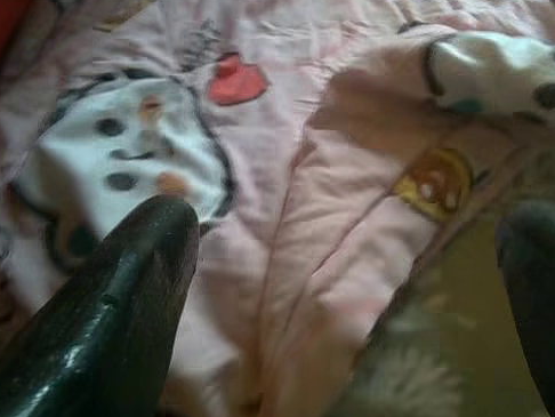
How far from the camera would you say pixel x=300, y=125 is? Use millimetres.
About 430 millimetres.
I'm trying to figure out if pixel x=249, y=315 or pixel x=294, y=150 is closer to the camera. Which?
Pixel x=249, y=315.
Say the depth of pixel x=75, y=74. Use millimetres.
About 458 millimetres.
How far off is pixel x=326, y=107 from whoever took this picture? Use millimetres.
About 411 millimetres.
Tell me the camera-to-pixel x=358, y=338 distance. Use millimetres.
About 285 millimetres.
